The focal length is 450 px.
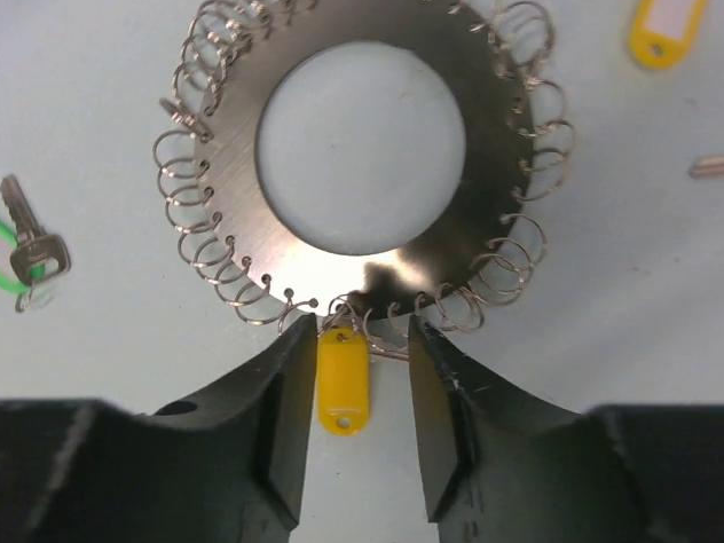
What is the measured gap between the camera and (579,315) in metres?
0.181

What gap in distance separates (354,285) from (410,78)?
89mm

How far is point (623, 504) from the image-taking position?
0.032 m

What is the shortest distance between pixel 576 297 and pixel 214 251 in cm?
15.5

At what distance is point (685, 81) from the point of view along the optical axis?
0.559 feet

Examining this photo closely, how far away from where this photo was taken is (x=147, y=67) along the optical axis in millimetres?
198

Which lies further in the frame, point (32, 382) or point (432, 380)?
point (32, 382)

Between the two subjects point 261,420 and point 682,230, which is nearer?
point 261,420

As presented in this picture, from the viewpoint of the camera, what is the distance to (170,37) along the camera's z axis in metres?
0.195

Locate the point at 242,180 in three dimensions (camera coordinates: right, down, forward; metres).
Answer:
(-0.052, -0.039, 0.194)

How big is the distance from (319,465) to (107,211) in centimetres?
15.0

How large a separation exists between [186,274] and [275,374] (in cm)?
12.5

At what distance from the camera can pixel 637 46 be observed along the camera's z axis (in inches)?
6.55

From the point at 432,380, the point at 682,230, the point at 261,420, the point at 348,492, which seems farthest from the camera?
the point at 348,492

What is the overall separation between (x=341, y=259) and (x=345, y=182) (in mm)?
32

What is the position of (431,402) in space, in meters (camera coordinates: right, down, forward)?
(0.015, 0.029, 0.099)

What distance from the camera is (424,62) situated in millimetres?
182

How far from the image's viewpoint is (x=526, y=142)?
0.178 metres

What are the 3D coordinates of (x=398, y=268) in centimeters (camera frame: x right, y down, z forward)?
(1.5, -0.1, 18.8)

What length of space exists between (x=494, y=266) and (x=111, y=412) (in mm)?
166

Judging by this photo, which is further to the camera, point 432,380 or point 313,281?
point 313,281

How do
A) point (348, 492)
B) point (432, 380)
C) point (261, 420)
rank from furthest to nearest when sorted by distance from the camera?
point (348, 492), point (432, 380), point (261, 420)

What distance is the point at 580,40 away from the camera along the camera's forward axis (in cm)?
17.4
